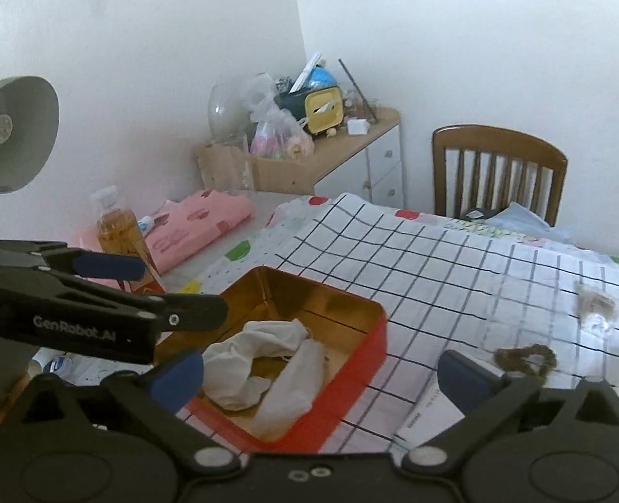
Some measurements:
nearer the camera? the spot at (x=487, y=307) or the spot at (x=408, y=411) the spot at (x=408, y=411)
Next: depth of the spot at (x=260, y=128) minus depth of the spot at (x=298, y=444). 557 mm
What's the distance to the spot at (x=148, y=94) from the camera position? 743 mm
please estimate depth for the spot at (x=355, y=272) 502 mm
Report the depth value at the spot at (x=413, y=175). 1258 mm
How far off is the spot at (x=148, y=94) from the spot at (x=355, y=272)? 651 mm
